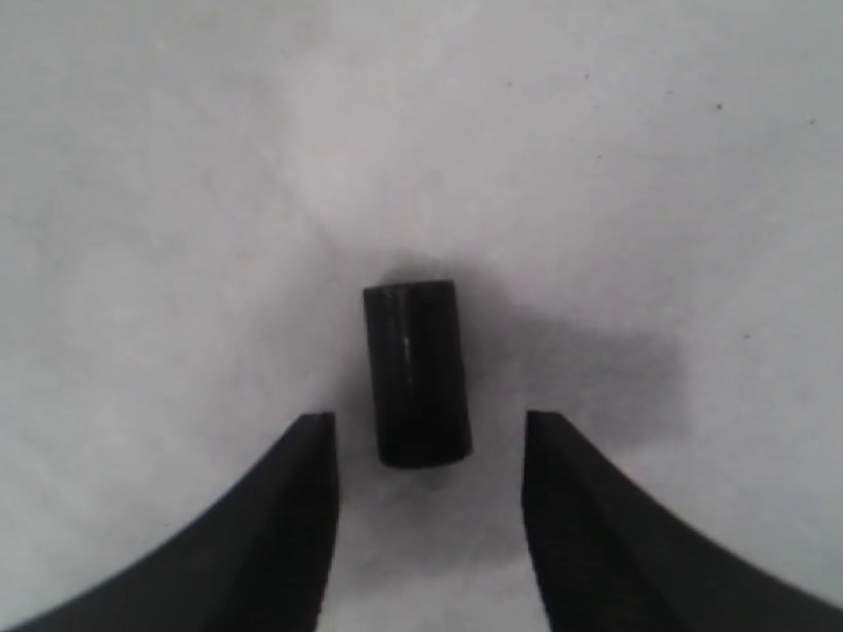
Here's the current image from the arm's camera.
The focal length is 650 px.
How broad is the black sleeve at (416, 373)? A rough figure will do.

From the image, the width of the black sleeve at (416, 373) is estimated at 17 millimetres.

Report the longest visible dimension of the black sleeve at (416, 373). A rough figure will do.

Measured end to end, the black sleeve at (416, 373) is approximately 32 millimetres.

Work out how far the black sleeve at (416, 373) is from the camera's viewpoint. A rough figure will do.

From the viewpoint of this photo, the black sleeve at (416, 373) is 111 millimetres away.

